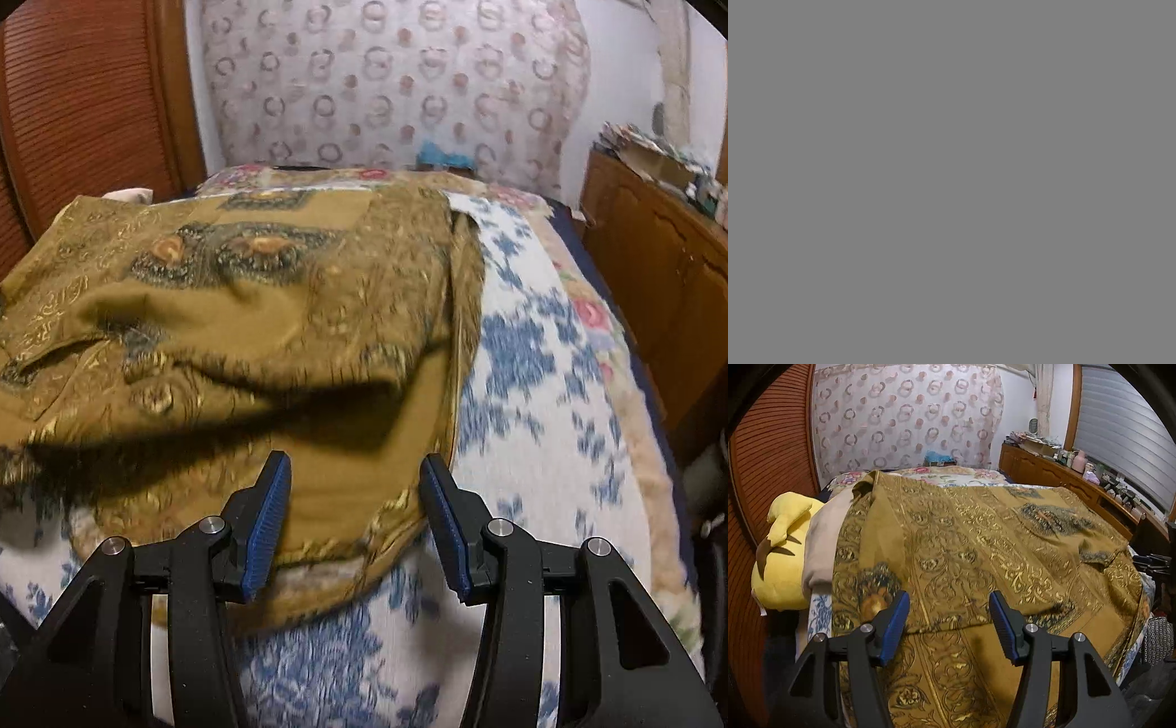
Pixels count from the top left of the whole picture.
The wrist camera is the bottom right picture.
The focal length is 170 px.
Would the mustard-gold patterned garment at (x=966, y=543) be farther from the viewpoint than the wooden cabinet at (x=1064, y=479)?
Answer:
No
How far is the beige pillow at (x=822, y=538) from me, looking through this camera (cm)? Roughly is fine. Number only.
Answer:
17
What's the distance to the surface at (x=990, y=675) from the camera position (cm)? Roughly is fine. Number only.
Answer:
10
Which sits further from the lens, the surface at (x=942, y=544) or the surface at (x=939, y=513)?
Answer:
surface at (x=939, y=513)
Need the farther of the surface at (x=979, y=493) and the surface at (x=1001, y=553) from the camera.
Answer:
surface at (x=979, y=493)
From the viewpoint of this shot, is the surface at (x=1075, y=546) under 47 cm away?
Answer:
Yes
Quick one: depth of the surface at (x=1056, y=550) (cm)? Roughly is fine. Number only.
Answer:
19
